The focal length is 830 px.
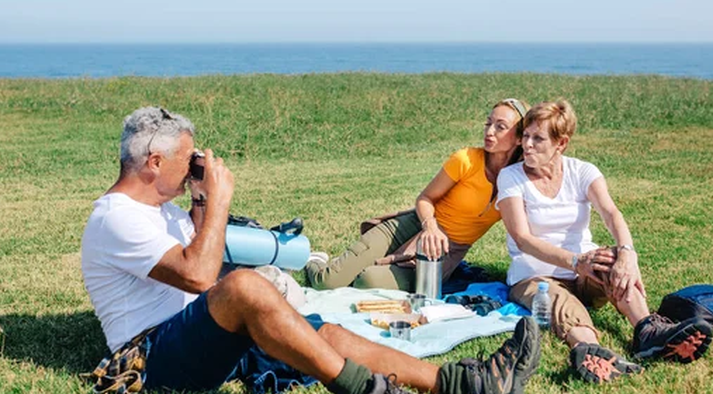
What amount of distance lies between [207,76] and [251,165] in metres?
17.2

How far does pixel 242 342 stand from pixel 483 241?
16.6ft

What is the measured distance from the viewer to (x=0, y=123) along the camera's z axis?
18.5 meters

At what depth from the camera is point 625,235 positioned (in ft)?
18.0

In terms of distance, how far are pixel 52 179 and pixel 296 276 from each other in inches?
244

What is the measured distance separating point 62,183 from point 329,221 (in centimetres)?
451

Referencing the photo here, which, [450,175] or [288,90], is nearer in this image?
[450,175]

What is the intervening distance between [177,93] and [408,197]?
1337 cm

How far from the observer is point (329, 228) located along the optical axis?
8.83 metres

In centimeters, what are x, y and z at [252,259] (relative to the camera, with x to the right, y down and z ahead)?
(-73, 44, 583)

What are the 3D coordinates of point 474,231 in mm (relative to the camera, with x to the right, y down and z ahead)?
(930, 271, 6518)

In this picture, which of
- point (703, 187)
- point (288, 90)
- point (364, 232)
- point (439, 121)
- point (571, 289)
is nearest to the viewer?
point (571, 289)

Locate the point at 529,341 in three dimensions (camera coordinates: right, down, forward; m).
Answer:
(0.91, 0.75, 4.33)

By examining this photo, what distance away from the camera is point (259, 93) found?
22387 millimetres

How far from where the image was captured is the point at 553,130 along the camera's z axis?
570 centimetres

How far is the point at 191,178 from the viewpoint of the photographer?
4487mm

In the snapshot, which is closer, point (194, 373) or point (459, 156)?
point (194, 373)

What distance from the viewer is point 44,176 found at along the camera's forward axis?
12145 millimetres

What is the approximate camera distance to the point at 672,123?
18.3m

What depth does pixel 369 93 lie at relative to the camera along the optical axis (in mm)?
22979

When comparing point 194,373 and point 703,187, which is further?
point 703,187

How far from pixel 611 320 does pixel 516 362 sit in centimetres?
177

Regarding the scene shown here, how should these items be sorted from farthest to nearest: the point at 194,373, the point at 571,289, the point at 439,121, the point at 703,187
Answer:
1. the point at 439,121
2. the point at 703,187
3. the point at 571,289
4. the point at 194,373
